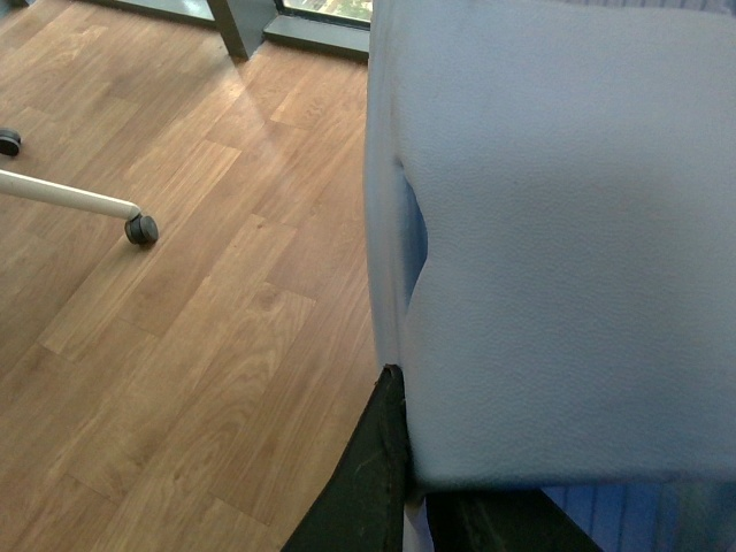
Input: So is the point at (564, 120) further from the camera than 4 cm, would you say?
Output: yes
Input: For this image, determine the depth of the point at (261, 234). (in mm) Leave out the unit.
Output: 822
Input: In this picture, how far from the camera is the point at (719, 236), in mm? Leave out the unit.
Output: 68
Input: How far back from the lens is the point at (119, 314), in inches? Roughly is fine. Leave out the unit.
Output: 30
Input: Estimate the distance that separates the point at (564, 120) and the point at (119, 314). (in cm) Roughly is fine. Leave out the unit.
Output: 83
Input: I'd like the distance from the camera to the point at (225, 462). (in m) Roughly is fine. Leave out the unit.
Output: 0.63
